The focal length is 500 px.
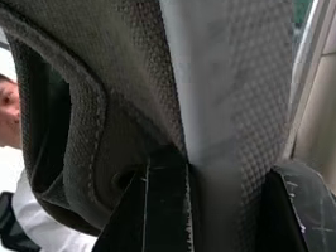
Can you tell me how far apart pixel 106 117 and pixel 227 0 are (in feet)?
0.14

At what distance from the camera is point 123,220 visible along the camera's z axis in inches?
2.76

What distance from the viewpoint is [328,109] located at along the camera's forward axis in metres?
0.47

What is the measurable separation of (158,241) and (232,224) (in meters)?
0.02

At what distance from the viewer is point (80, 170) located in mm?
117

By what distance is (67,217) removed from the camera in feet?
0.46

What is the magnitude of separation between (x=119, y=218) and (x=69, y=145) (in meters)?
0.05

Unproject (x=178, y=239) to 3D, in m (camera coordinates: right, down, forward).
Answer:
(0.001, 0.015, 0.066)

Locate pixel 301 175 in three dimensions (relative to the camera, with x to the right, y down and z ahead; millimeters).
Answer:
(22, 8, 81)

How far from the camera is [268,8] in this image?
0.07 metres

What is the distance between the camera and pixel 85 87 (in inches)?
3.84

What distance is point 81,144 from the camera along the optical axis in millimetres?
111

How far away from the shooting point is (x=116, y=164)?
114mm

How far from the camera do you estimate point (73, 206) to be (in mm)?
130

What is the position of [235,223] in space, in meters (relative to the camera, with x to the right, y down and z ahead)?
(0.012, 0.017, 0.085)
